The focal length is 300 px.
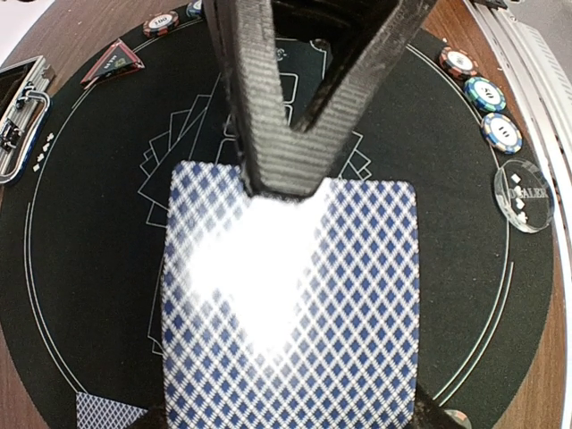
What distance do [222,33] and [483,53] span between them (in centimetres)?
33.3

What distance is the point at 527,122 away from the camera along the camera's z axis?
8.70 inches

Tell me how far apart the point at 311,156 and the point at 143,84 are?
23.8 centimetres

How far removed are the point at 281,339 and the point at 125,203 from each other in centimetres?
17.5

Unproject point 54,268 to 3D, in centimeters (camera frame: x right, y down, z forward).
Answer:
(-17.6, 3.3, 17.1)

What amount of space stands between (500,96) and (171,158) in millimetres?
286

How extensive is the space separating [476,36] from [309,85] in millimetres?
239

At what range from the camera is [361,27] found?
0.257ft

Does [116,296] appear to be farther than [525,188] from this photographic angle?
No

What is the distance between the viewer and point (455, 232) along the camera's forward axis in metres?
0.18

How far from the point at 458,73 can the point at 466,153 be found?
89mm

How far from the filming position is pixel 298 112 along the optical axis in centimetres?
21.2

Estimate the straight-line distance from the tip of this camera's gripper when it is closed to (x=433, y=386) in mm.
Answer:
108

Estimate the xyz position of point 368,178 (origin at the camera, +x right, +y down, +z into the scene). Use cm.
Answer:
(4.9, -3.0, 19.3)

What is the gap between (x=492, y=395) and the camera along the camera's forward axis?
0.14 metres

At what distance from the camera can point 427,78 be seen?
0.23 m

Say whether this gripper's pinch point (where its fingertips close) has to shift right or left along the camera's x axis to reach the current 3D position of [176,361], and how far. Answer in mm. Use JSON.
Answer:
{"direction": "left", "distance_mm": 27}

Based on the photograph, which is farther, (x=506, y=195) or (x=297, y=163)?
(x=506, y=195)

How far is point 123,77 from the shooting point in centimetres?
23.1

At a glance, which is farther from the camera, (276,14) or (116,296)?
(116,296)

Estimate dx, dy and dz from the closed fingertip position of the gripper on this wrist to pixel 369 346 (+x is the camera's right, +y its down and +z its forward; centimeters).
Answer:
(1.6, -2.5, -2.9)

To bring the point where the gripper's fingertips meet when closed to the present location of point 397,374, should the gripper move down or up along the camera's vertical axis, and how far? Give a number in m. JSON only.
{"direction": "up", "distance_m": 0.016}

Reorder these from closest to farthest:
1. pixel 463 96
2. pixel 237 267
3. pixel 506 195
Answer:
pixel 237 267
pixel 506 195
pixel 463 96

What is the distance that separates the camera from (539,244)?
0.581ft

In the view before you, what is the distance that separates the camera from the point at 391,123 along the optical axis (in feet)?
0.69

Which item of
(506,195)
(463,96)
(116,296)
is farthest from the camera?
(463,96)

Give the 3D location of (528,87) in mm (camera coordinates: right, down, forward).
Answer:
(259, -150, 239)
